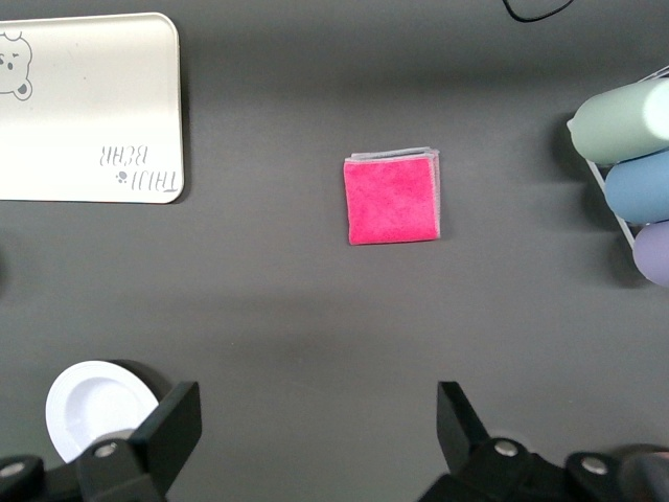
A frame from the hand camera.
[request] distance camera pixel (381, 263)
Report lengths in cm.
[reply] 56.7 cm.
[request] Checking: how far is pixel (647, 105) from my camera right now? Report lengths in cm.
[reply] 34.6 cm.
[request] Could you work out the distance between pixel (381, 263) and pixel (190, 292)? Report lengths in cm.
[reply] 30.0 cm.
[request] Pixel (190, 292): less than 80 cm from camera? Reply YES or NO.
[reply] YES.
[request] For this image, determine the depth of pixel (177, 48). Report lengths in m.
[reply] 0.572 m.
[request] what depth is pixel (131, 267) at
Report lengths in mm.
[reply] 642 mm.
